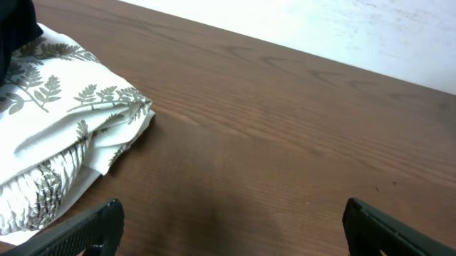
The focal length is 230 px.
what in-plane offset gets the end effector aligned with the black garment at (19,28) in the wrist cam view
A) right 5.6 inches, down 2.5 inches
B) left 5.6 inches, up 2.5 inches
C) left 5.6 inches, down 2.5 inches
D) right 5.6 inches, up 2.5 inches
B
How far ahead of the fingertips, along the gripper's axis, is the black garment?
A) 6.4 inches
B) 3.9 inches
B
